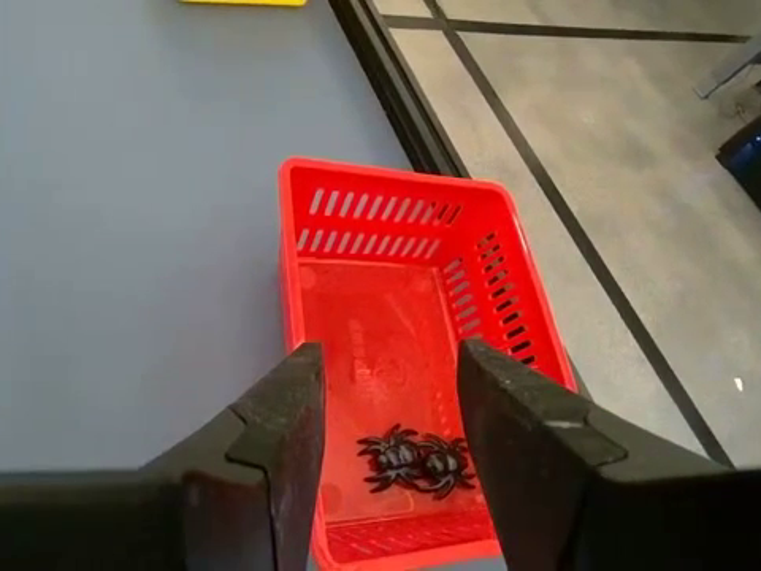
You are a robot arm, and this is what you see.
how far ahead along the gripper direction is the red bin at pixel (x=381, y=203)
140 millimeters

